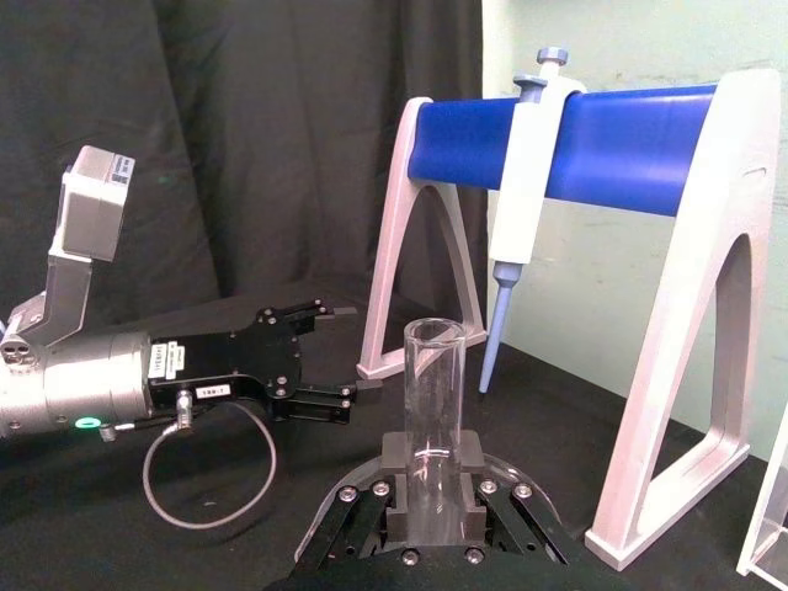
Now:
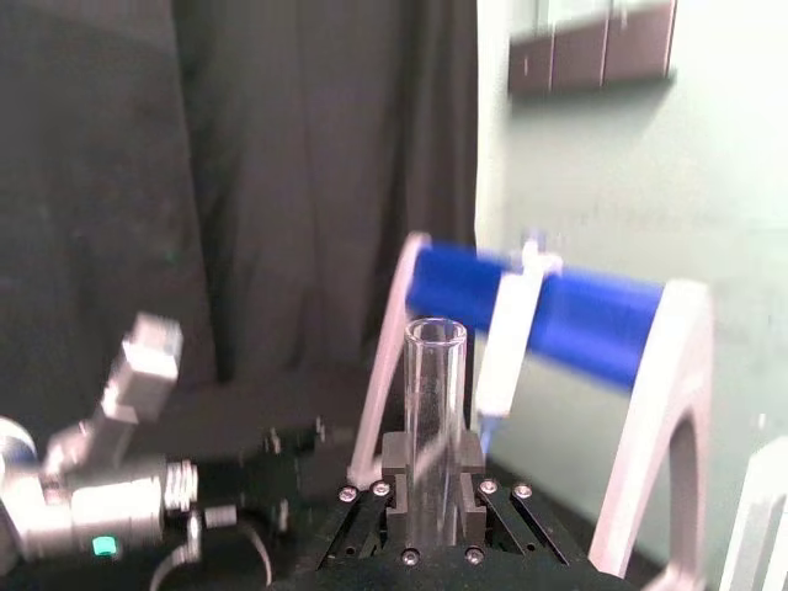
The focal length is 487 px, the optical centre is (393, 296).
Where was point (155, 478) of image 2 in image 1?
[136, 352]
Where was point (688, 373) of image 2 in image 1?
[748, 181]
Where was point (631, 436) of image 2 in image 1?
[676, 262]
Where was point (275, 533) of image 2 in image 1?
[275, 406]
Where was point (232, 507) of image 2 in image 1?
[225, 385]
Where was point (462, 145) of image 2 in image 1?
[464, 22]
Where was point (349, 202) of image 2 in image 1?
[342, 94]
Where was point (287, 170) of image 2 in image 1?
[271, 58]
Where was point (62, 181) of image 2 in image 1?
[18, 74]
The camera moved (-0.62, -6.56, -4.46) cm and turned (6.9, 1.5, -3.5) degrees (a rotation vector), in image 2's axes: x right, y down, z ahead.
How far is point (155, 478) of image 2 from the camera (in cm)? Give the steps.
In image 1: (136, 352)
Lens distortion: small
Without the rotation = (136, 352) rotated by (-6.9, -1.5, 3.5) degrees = (109, 397)
Disparity in y = 397 - 478 = -81 px
Pixels from centre = 397 - 296 = 101 px
Depth = (focal length · move down - pixels from centre · move ahead) / disparity = (487 · (-6.56) - 101 · (-4.46)) / (-81) = (-3194.72 - (-450.46)) / (-81) = -2744.26 / (-81) = 33.9 cm
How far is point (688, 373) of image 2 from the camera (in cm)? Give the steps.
In image 1: (748, 181)
Lens distortion: small
Without the rotation = (748, 181) rotated by (-6.9, -1.5, 3.5) degrees = (727, 264)
Disparity in y = 264 - 373 = -109 px
Pixels from centre = 264 - 296 = -32 px
Depth = (focal length · move down - pixels from centre · move ahead) / disparity = (487 · (-6.56) - (-32) · (-4.46)) / (-109) = (-3194.72 - 142.72) / (-109) = -3337.44 / (-109) = 30.6 cm
